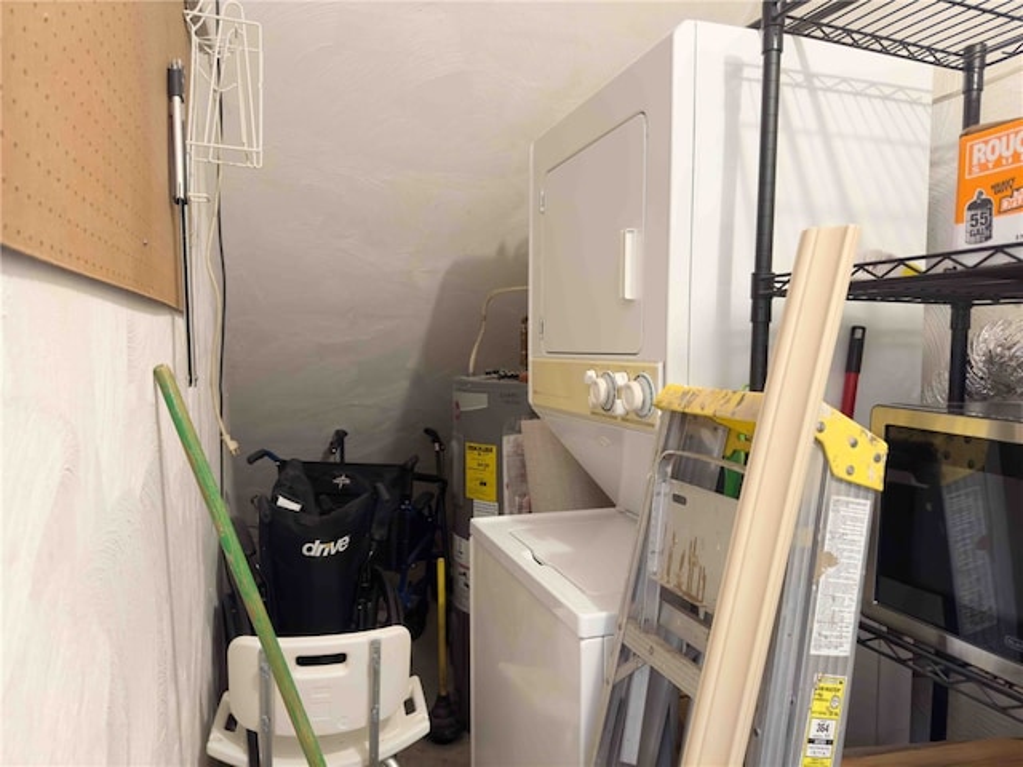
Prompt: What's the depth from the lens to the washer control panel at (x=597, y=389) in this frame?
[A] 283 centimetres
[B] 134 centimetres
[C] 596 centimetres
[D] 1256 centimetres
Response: A

